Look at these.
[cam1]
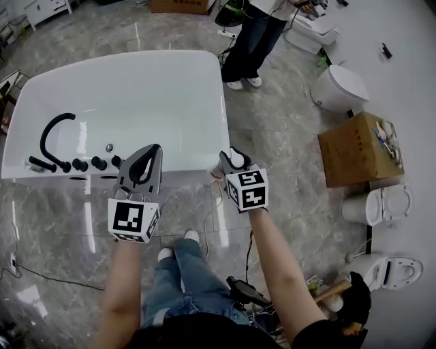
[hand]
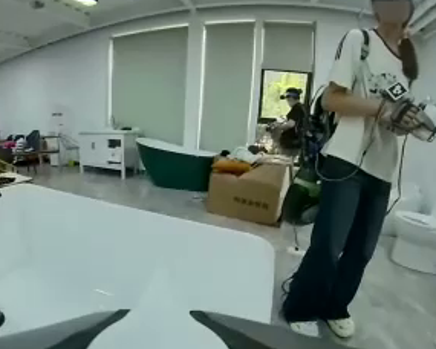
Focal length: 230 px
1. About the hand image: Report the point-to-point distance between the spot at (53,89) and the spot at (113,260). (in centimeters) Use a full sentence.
Taking depth into account, the spot at (53,89) and the spot at (113,260) are 470 cm apart.
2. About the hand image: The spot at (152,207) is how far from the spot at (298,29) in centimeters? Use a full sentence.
A string stretched from the spot at (298,29) to the spot at (152,207) would measure 311 cm.
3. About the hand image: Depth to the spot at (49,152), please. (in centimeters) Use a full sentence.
From where the picture was taken, the spot at (49,152) is about 337 cm away.
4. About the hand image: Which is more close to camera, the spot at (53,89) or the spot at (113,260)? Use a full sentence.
Between the spot at (113,260) and the spot at (53,89), the nearer to the camera turns out to be the spot at (113,260).
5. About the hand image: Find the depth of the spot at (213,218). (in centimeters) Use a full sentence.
Looking through the camera, the spot at (213,218) is about 236 cm away.
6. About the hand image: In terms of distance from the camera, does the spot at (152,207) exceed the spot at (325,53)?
no
